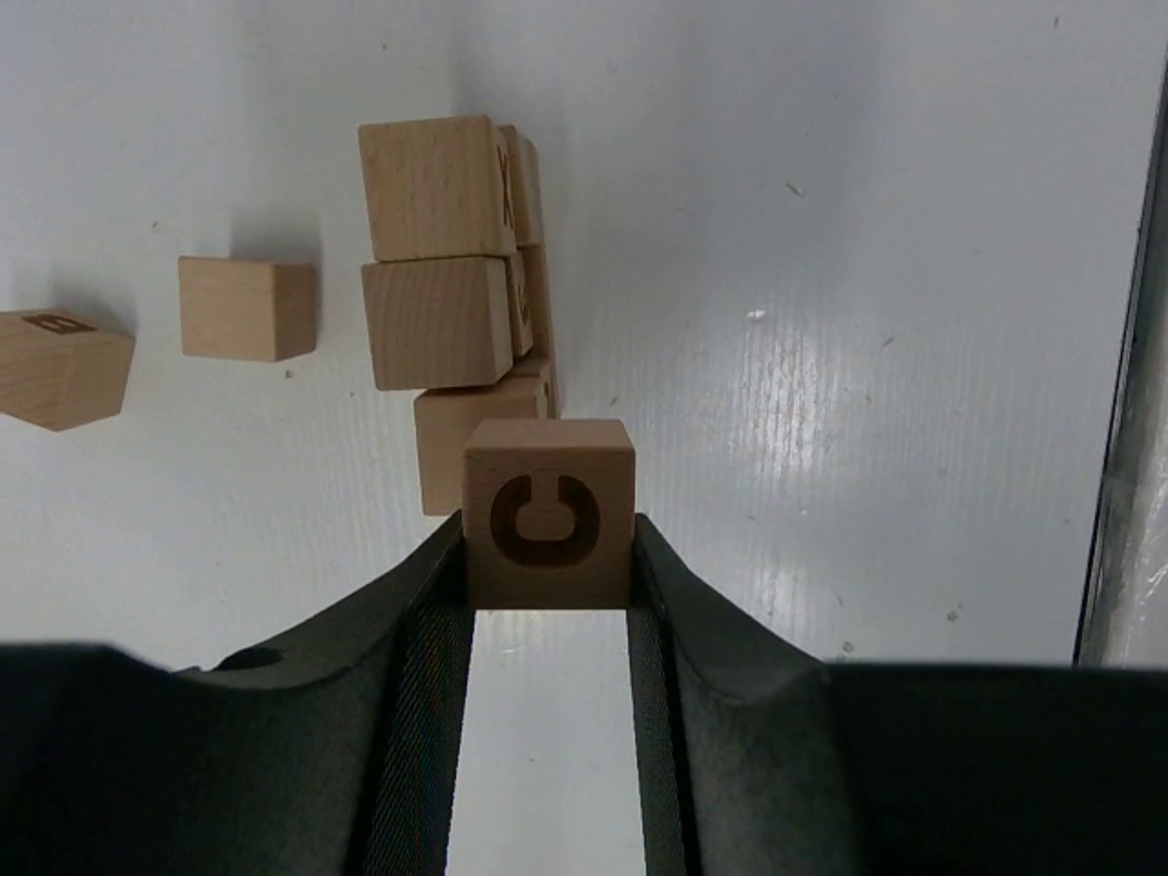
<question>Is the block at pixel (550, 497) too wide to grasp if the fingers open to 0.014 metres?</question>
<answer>Yes.</answer>
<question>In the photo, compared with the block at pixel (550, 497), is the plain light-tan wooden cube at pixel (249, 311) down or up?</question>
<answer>Up.</answer>
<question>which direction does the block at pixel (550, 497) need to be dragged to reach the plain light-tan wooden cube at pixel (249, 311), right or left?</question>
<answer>Left.</answer>
